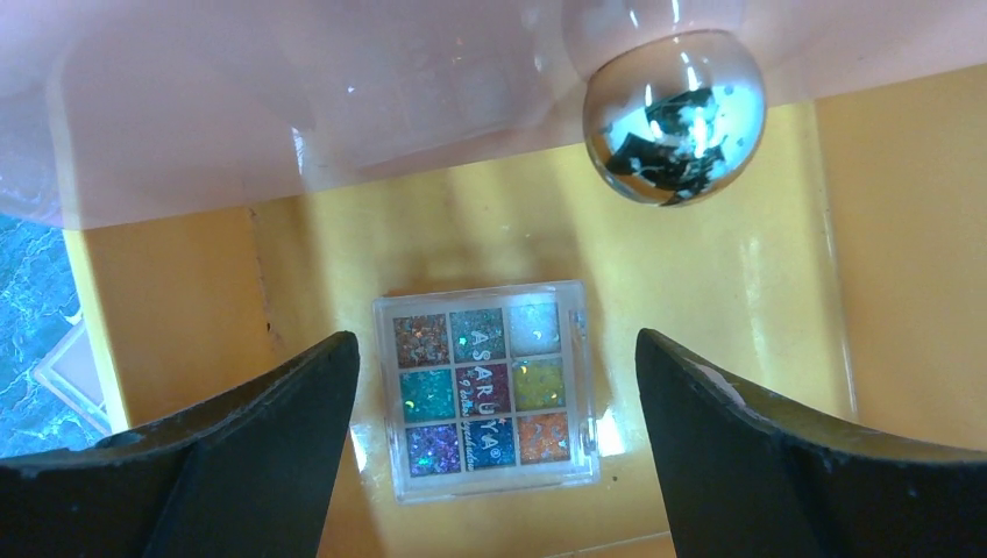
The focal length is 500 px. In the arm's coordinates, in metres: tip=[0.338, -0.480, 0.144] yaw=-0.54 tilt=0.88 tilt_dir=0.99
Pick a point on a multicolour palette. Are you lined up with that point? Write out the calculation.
Multicolour palette: at (484, 349)
Spot straight below the gripper: (491, 335)
Offset right in the picture ≈ -0.003 m
Offset up in the picture ≈ -0.005 m
Picture right, in the arm's axes = (cos(yaw), sin(yaw)) = (cos(-0.54), sin(-0.54)) = (0.858, -0.514)
Picture up, in the arm's axes = (-sin(yaw), cos(yaw)) = (0.514, 0.858)
Move = offset right × picture right + offset up × picture up = -0.003 × (0.858, -0.514) + (-0.005) × (0.514, 0.858) = (-0.005, -0.003) m
New position = tip + move = (0.338, -0.480) + (-0.005, -0.003) = (0.333, -0.483) m
Distance to move = √((-0.005)² + (-0.003)²) = 0.006 m
Lined up (within 0.02 m)? 0.006 < 0.02, so yes
